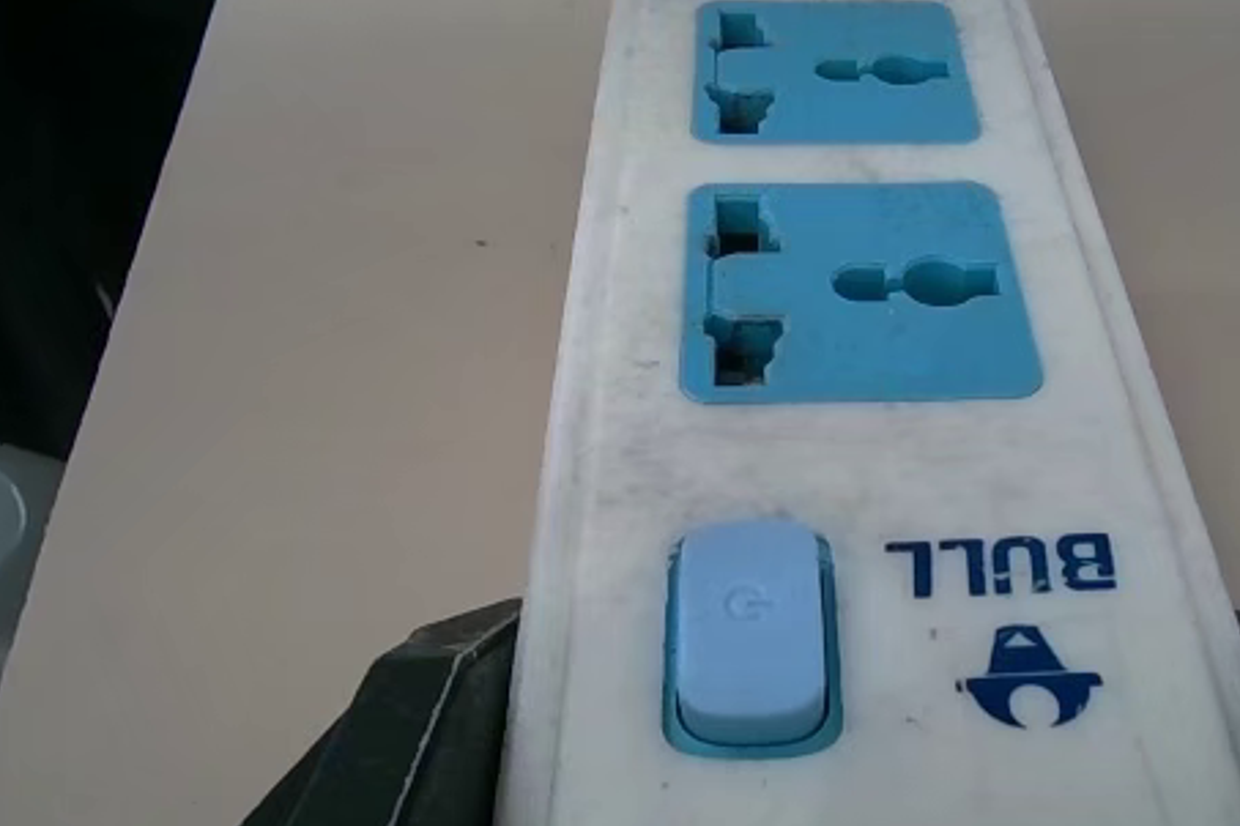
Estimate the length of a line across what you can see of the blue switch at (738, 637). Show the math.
Actual size: about 1.1 cm
Edge pixels: (672, 637), (828, 637)
Apparent size = 828 - 672 = 156 px
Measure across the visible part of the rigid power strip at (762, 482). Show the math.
Actual size: about 5.7 cm
Edge pixels: (536, 558), (1146, 355)
Apparent size = sqrt((1146 - 536)^2 + (558 - 355)^2) = 643 px
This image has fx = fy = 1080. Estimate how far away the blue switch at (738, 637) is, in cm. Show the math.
Depth = focal length * actual size / apparent size = 1080 * 1.1 / 156 = 7.6 cm
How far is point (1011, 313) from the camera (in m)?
0.10
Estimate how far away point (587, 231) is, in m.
0.11
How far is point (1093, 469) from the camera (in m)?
0.09
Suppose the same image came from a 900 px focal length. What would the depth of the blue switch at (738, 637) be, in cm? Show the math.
Depth = focal length * actual size / apparent size = 900 * 1.1 / 156 = 6.3 cm
